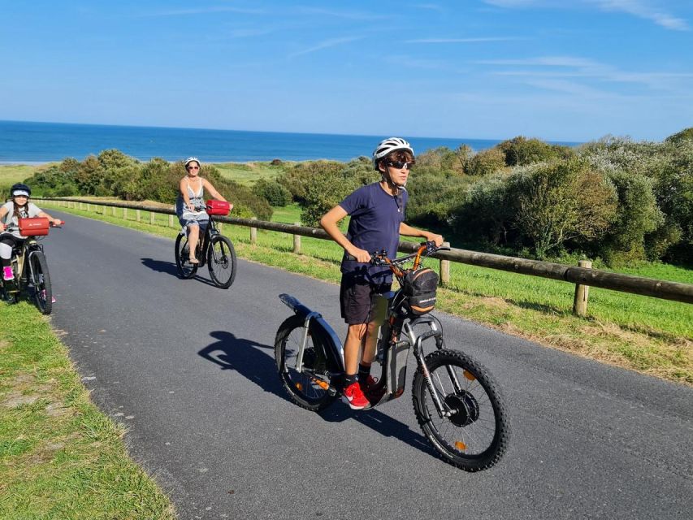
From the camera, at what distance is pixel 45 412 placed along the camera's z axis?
4.60 m

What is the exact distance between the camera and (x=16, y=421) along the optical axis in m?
4.42

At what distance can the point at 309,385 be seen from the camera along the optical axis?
16.1ft

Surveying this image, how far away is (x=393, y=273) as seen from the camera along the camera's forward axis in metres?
4.09

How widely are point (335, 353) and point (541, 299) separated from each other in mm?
5807

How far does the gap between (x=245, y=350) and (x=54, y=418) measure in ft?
7.30

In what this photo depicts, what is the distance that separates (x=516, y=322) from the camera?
7512 millimetres

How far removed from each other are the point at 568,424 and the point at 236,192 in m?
41.0

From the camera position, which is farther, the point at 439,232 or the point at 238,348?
the point at 439,232

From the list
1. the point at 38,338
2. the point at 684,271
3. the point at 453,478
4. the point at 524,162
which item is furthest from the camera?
the point at 524,162

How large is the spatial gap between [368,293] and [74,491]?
226 centimetres

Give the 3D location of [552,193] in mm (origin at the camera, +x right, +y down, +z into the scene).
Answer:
(11115, -3566, 30609)

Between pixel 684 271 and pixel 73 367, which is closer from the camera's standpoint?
pixel 73 367

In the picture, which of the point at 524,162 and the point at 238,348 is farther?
the point at 524,162

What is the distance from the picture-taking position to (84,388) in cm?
511

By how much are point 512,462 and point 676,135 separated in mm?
58618

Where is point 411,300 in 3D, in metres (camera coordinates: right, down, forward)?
(0.43, 0.27, 3.75)

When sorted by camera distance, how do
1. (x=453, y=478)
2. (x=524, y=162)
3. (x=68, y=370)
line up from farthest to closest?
(x=524, y=162)
(x=68, y=370)
(x=453, y=478)

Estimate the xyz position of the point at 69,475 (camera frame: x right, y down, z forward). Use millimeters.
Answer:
(-1757, 1368, 3604)

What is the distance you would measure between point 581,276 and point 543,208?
25.0m

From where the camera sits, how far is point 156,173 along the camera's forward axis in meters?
49.2

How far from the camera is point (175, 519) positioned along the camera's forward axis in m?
3.20

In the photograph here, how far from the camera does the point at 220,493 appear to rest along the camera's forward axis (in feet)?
11.4
